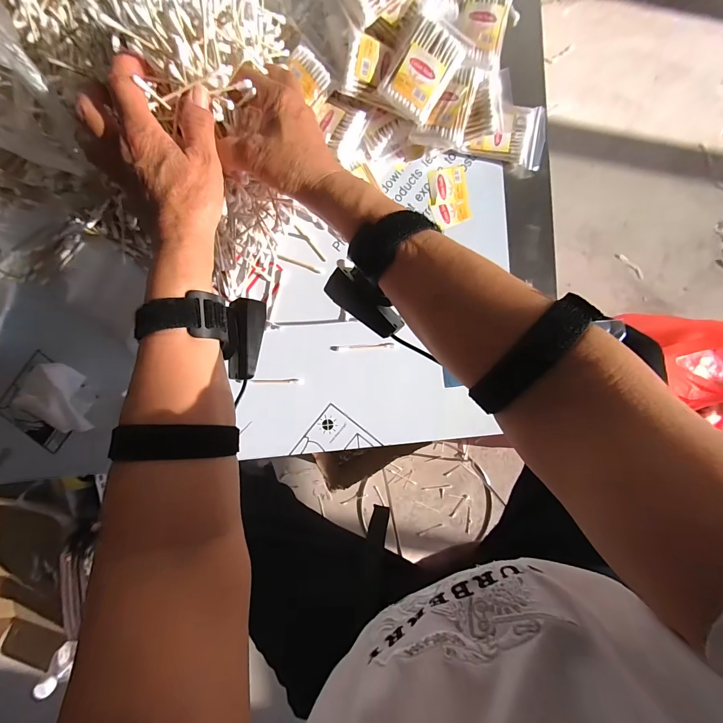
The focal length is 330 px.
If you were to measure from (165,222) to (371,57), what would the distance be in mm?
274

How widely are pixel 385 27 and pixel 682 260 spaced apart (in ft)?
3.11

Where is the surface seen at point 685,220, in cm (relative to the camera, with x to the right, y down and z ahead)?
(82.8, -36.0, 84.9)

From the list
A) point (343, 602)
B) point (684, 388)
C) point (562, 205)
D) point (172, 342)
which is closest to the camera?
point (172, 342)

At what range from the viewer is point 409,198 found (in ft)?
1.29

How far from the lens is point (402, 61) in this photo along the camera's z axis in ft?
1.07

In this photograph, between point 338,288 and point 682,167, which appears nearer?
point 338,288

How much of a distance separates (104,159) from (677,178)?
47.24 inches

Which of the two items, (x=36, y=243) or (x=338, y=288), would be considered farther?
(x=36, y=243)

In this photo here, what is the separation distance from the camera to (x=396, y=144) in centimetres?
38.2

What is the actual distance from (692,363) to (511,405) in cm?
71.3

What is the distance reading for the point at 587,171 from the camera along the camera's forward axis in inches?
31.69

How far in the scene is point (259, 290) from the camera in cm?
39.6

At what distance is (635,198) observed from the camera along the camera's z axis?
847 mm

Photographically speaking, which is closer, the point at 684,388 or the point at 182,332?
the point at 182,332

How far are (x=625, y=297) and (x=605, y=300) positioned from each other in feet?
0.22

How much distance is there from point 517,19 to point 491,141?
14.9 centimetres

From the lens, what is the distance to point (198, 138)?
0.805 ft

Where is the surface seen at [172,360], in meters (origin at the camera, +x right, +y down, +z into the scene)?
(-0.124, -0.001, 0.219)

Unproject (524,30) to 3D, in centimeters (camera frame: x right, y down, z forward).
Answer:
(18.8, -38.0, 38.1)

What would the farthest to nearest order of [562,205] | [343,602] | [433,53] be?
[562,205]
[343,602]
[433,53]

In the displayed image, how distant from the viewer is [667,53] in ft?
2.68

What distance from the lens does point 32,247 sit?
15.17 inches
